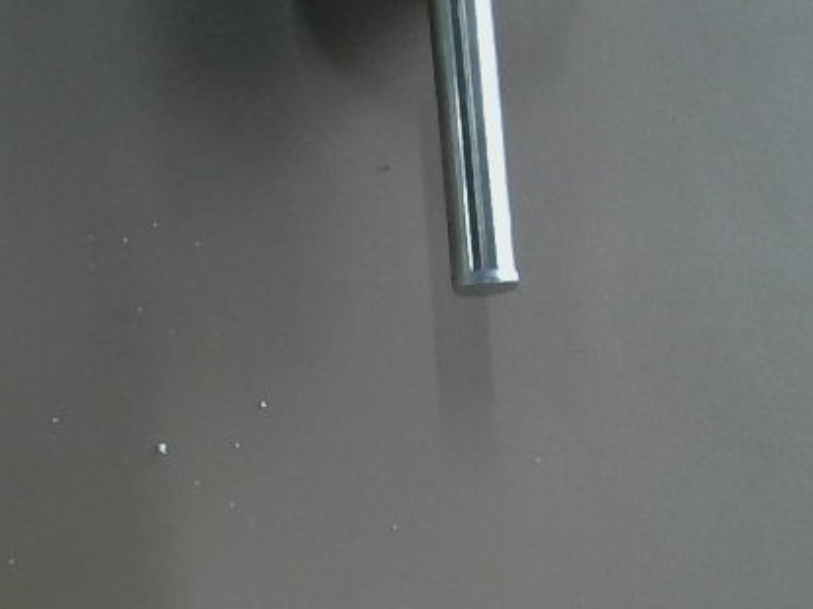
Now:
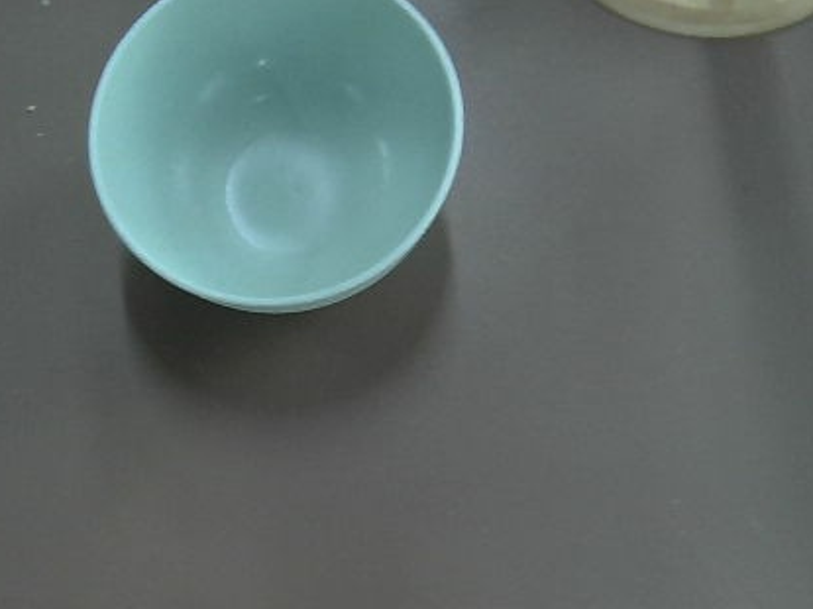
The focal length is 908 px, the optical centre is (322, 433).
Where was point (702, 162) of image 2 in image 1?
out of view
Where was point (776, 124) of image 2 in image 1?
out of view
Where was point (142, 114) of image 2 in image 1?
out of view
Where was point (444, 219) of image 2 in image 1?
out of view
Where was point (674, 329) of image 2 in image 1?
out of view
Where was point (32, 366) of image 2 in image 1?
out of view
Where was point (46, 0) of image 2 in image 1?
out of view
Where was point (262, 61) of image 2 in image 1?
out of view
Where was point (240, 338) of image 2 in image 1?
out of view
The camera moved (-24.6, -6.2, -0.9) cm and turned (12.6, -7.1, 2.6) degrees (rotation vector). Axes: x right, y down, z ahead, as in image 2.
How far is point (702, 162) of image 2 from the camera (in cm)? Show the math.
Match in image 1: out of view, so can't triangulate
Depth by eye ≈ 36.4 cm
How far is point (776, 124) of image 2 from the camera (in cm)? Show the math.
Match in image 1: out of view, so can't triangulate
Depth by eye ≈ 36.4 cm
